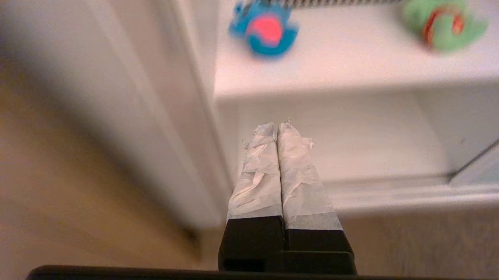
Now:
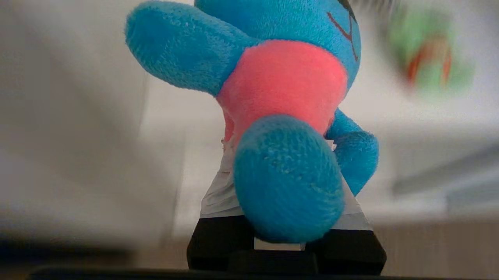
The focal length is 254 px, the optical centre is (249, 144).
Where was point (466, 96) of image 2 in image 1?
[488, 48]
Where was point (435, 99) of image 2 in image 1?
[454, 54]
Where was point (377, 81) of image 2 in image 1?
[395, 47]
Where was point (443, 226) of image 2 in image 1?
out of view
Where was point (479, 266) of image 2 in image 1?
out of view
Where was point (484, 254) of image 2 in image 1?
out of view
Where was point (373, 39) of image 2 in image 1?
[388, 19]
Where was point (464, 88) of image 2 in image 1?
[485, 43]
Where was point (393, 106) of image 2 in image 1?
[412, 62]
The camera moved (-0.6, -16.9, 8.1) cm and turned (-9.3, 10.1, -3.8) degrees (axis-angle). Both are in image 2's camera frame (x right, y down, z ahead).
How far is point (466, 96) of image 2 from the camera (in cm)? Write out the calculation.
Same point in image 1: (488, 48)
Lens distortion: small
Corrected for the turn = (488, 48) rotated by (9.3, -10.1, 3.8) degrees = (433, 29)
Parallax in y = 29 - 96 = -67 px
Pixels from centre = 29 - 144 = -115 px
Depth = (focal length * move down - pixels from centre * move ahead) / parallax = (254 * (-16.9) - (-115) * 8.1) / (-67) = (-4292.6 - (-931.5)) / (-67) = -3361.1 / (-67) = 50.2 cm
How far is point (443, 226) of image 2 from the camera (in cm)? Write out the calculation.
Same point in image 1: out of view, so can't triangulate
Estimated depth ~ 93.3 cm
